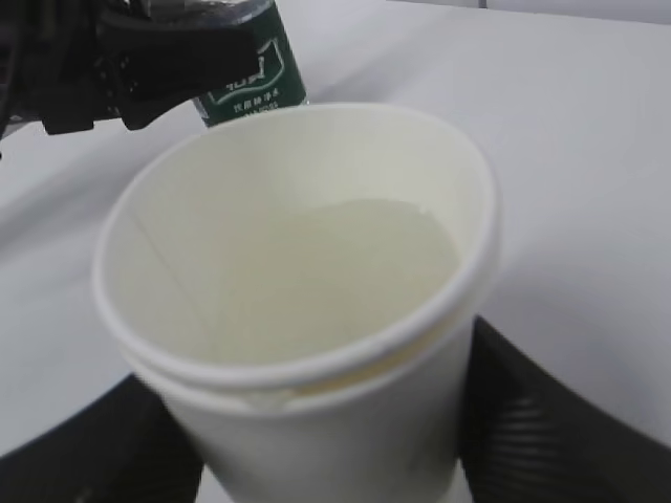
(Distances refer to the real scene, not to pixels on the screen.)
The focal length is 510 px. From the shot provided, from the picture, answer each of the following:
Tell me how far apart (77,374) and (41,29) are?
0.537ft

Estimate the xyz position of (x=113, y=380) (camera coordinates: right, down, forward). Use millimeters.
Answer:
(-106, 70, 245)

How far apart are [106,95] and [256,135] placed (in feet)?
0.579

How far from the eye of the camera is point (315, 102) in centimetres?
38.6

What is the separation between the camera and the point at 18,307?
32.8 centimetres

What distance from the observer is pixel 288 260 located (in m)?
0.125

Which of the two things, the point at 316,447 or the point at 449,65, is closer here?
the point at 316,447

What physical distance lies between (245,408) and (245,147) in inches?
2.48

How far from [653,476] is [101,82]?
0.263 meters

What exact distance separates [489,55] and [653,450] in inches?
12.15

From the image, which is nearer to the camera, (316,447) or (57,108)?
(316,447)

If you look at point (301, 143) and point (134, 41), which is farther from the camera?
point (134, 41)

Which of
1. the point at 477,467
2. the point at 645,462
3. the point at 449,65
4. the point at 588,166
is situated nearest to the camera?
the point at 645,462

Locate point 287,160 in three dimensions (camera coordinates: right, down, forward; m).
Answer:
(-0.011, -0.016, 0.117)

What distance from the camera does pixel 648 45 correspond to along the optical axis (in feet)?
0.906

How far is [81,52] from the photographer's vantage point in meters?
0.242

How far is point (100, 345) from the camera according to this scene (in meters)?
0.269

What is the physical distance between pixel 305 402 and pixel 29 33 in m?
0.237

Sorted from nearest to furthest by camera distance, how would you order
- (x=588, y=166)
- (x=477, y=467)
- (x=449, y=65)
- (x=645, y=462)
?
(x=645, y=462), (x=477, y=467), (x=588, y=166), (x=449, y=65)

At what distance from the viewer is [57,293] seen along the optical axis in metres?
0.323

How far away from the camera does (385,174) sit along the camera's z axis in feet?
0.366

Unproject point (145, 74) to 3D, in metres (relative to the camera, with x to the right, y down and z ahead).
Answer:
(-0.094, -0.077, 0.254)

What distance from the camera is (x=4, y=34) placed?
22.8 cm
